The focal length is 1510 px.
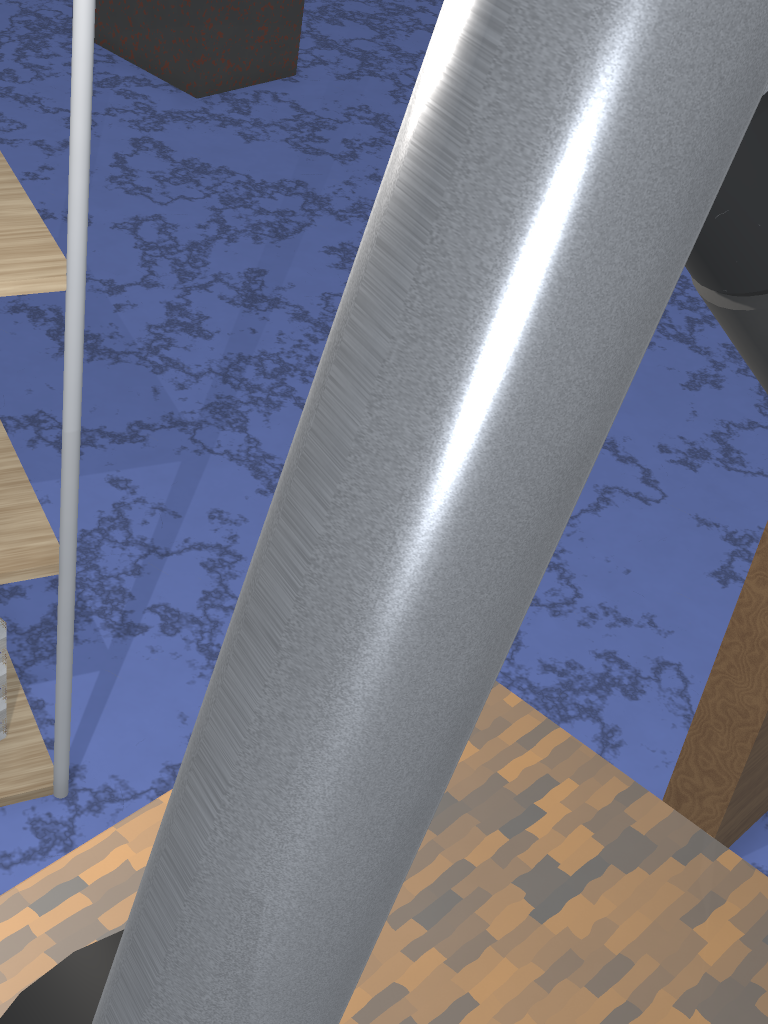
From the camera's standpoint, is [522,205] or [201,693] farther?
[201,693]

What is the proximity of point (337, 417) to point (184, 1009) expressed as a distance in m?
0.156

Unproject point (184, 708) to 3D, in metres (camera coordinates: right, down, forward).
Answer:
(-0.236, 0.232, 1.781)

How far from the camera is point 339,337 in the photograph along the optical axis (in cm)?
29.7

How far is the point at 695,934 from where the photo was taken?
2.465 feet

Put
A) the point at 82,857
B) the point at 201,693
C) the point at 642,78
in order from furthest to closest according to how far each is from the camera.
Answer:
1. the point at 201,693
2. the point at 82,857
3. the point at 642,78

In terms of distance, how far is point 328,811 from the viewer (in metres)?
0.326

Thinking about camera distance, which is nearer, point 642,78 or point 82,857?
point 642,78

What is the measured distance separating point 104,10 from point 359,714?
3.308m

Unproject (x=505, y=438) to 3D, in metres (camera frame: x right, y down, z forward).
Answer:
(0.023, -0.014, 0.282)

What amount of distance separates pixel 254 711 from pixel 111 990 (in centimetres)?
10.9

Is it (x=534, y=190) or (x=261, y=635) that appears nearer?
(x=534, y=190)

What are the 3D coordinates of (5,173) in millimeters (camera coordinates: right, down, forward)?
(-353, -316, 1406)

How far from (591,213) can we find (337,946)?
18.3 cm

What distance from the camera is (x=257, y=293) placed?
2.607 metres

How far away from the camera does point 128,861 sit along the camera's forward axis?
0.735 meters

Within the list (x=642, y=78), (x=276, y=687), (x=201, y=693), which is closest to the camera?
(x=642, y=78)

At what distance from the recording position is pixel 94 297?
2.514m

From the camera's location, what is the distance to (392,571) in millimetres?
297

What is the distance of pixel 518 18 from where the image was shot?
25.3 cm

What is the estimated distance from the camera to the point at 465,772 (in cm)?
81.7

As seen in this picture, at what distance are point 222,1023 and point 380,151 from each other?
116.10 inches

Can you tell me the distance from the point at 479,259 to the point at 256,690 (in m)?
0.109
